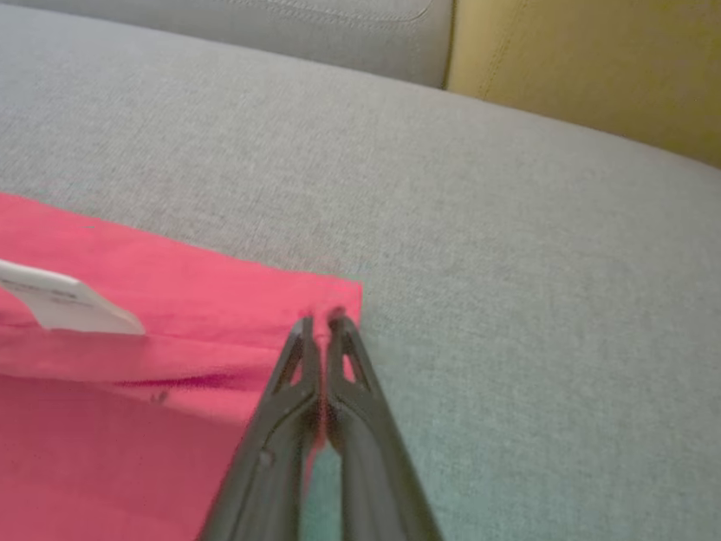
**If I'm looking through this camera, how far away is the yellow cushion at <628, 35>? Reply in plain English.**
The yellow cushion at <628, 35> sits about 36.7 centimetres away.

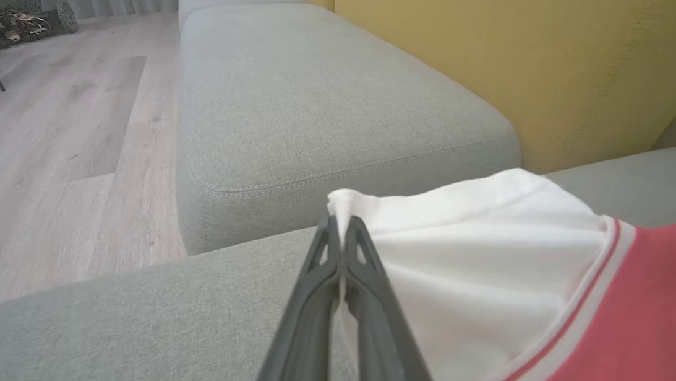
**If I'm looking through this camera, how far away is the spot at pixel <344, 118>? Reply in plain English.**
The spot at pixel <344, 118> sits about 45.1 centimetres away.

